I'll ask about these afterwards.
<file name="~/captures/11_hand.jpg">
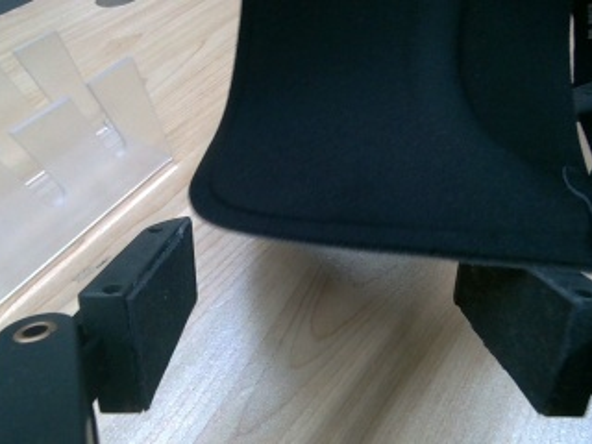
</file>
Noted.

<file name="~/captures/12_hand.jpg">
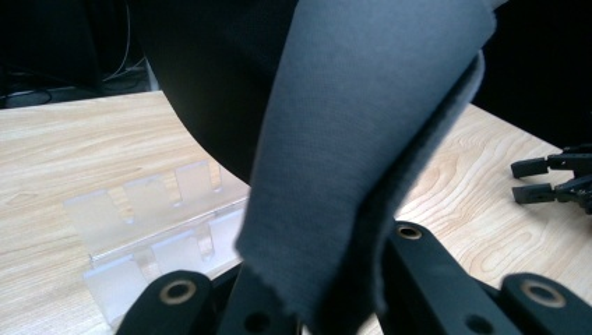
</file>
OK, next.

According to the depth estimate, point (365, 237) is 2.7 inches from the camera.
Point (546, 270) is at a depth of 15.2 inches.
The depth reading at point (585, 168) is 16.1 inches.
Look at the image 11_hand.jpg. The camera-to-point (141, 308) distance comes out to 2.8 inches.
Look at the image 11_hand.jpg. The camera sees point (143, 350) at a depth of 2.8 inches.
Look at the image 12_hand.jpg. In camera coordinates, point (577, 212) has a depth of 19.5 inches.
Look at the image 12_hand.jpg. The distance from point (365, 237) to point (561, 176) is 26.7 inches.
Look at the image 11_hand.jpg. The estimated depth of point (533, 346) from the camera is 3.3 inches.
